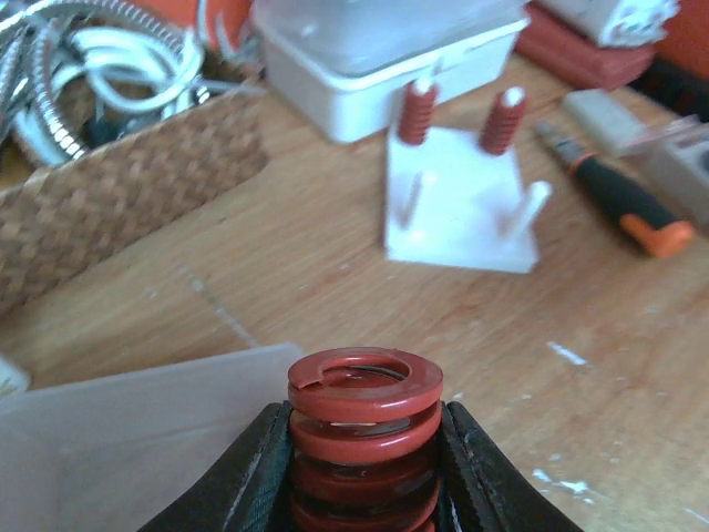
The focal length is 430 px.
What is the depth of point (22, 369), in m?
0.266
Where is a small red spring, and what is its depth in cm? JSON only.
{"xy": [505, 115], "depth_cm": 37.8}
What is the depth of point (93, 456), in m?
0.241
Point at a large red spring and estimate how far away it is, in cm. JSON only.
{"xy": [366, 418], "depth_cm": 6.8}
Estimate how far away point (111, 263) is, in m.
0.318
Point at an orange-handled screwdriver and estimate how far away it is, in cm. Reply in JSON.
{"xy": [632, 207], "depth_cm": 36.6}
